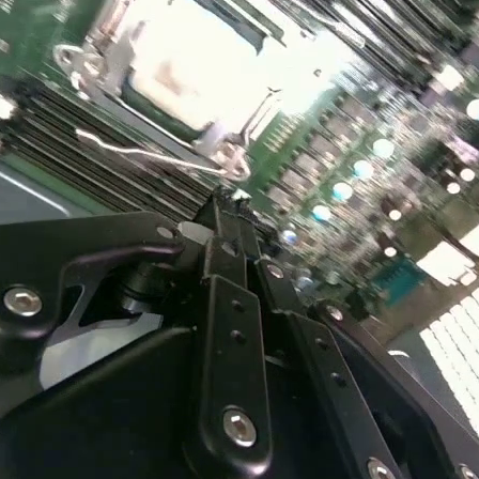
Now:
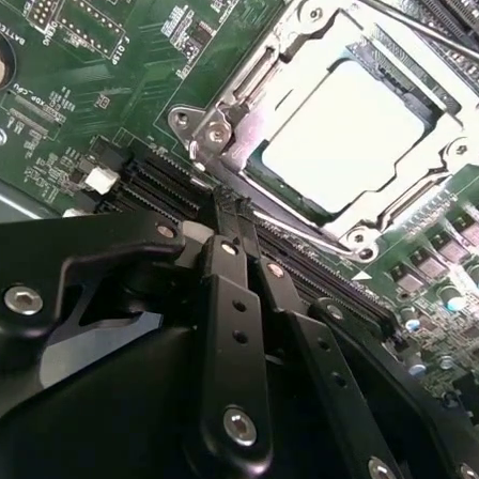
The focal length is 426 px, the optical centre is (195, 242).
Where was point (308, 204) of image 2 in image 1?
[177, 125]
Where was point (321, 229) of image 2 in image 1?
[194, 148]
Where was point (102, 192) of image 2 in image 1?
[3, 118]
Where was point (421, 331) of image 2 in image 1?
[303, 247]
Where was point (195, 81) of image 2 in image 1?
[71, 23]
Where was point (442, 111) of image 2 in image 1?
[267, 35]
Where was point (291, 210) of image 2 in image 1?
[165, 131]
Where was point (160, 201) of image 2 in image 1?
[59, 130]
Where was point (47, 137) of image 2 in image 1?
out of view
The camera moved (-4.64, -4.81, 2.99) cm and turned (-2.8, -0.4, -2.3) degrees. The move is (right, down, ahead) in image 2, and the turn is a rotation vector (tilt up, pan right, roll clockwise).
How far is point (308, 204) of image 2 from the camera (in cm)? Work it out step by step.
In image 1: (177, 125)
Lens distortion: small
Without the rotation = (177, 125) rotated by (2.8, 0.4, 2.3) degrees = (185, 102)
Parallax in x = 185 - 308 = -123 px
Pixels from centre = 185 - 195 = -10 px
Depth = (focal length × move right - pixels from centre × move ahead) / parallax = (426 × (-4.64) - (-10) × 2.99) / (-123) = (-1976.64 - (-29.9)) / (-123) = -1946.74 / (-123) = 15.8 cm
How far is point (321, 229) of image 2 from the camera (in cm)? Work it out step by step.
In image 1: (194, 148)
Lens distortion: small
Without the rotation = (194, 148) rotated by (2.8, 0.4, 2.3) degrees = (201, 126)
Parallax in x = 201 - 321 = -120 px
Pixels from centre = 201 - 195 = 6 px
Depth = (focal length × move right - pixels from centre × move ahead) / parallax = (426 × (-4.64) - 6 × 2.99) / (-120) = (-1976.64 - 17.94) / (-120) = -1994.58 / (-120) = 16.6 cm
